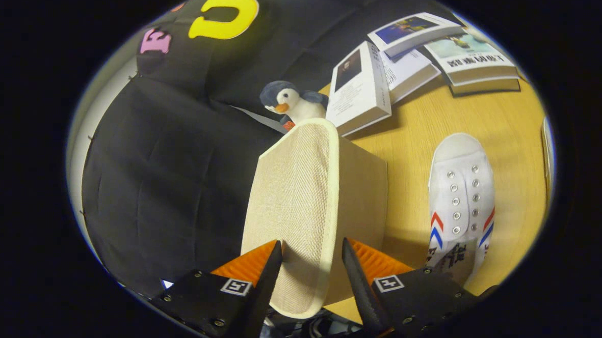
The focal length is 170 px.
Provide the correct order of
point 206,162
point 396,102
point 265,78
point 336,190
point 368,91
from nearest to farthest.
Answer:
1. point 336,190
2. point 368,91
3. point 396,102
4. point 265,78
5. point 206,162

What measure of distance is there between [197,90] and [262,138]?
0.61 m

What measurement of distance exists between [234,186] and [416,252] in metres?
0.96

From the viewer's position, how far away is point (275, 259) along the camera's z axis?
0.11 meters

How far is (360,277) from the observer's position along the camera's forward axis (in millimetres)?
73

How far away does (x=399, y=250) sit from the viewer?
19.1 cm

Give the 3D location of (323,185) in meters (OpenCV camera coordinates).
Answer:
(0.019, 0.016, 0.143)

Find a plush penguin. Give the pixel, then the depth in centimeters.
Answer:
(293, 102), 39.6 centimeters

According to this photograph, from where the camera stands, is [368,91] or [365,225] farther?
[368,91]

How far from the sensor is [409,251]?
176mm

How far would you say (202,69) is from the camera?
2.077ft

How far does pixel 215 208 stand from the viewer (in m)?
0.85

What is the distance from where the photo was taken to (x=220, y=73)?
676mm

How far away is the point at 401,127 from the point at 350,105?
0.10m

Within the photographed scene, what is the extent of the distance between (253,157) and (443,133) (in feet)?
3.26

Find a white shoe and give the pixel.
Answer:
(461,197)

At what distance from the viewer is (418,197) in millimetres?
198

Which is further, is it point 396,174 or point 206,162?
point 206,162

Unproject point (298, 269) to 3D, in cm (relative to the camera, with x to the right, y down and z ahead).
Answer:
(-0.4, 9.9, 12.0)

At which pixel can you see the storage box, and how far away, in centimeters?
[359,197], 18.6 centimeters

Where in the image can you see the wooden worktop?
(510, 132)
